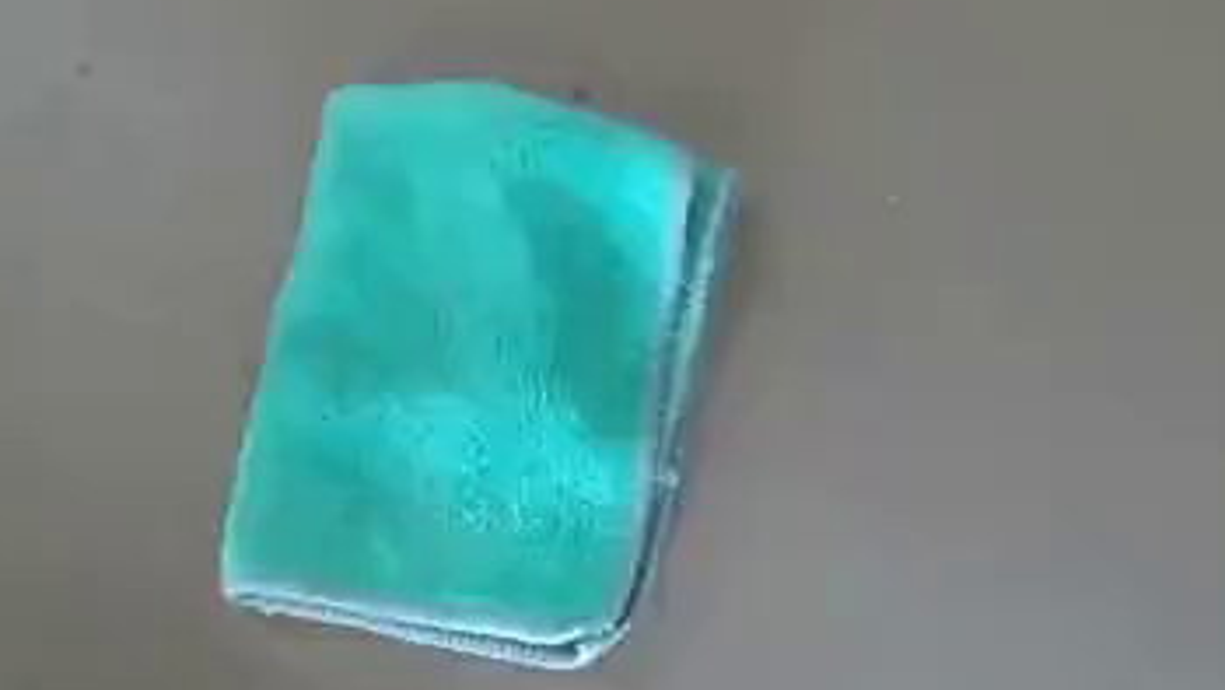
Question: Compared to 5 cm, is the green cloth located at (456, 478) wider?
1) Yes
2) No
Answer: 1

